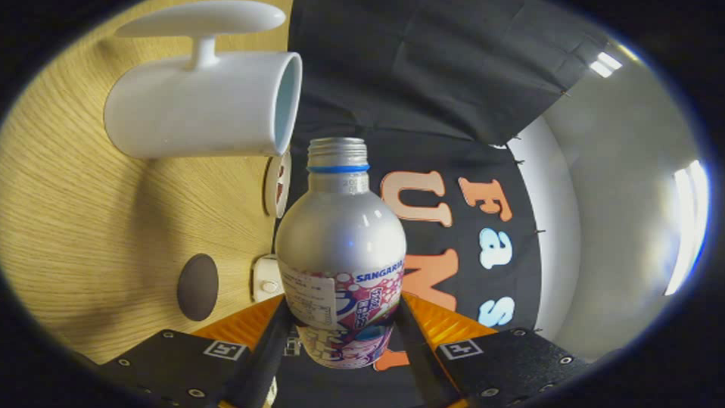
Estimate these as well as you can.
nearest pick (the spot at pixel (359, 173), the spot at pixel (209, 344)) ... the spot at pixel (209, 344)
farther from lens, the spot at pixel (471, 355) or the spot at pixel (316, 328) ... the spot at pixel (316, 328)
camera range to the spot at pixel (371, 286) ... 10.4 cm
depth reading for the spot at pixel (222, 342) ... 7.0 cm
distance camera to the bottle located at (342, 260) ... 9.7 cm
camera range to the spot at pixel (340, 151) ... 10.3 cm
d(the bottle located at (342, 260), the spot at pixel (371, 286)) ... 2.1 cm
